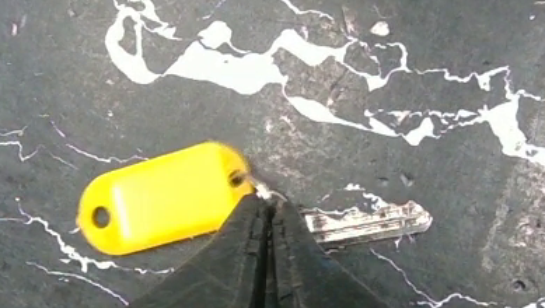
In this image, the depth of the silver blade at (369, 223) is roughly 15 cm.
Measured from the camera, the spot at (535, 0) is 15 cm away.
The spot at (429, 94) is at a depth of 15 cm.
The actual distance between the silver blade at (369, 223) and the spot at (318, 172) is close to 2 cm.
The spot at (486, 115) appears at a camera distance of 15 cm.
As far as I can tell, the spot at (527, 245) is 15 cm from the camera.
The distance from the camera to the spot at (318, 172) is 16 cm.
